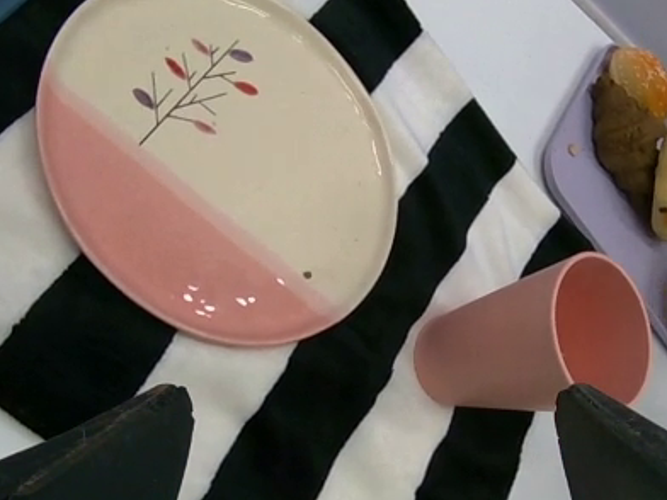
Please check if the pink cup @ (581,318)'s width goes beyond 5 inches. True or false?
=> False.
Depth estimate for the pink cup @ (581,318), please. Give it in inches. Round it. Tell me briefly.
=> 16 inches.
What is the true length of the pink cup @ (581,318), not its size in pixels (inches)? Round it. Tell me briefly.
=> About 5 inches, I think.
